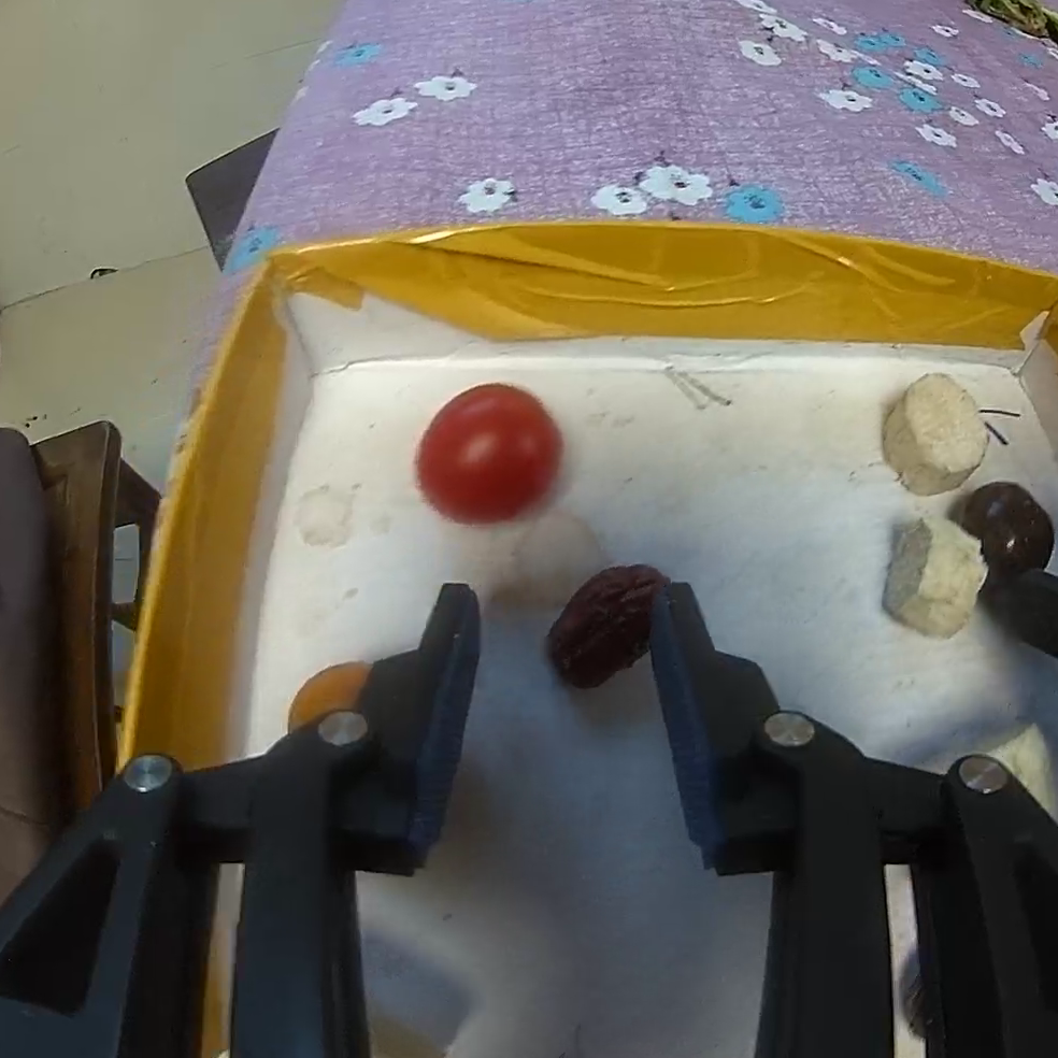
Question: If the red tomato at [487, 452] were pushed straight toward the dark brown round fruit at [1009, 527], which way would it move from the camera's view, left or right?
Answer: right

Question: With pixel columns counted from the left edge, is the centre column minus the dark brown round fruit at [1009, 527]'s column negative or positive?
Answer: negative

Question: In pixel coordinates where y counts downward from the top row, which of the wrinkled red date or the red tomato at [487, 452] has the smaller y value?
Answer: the red tomato

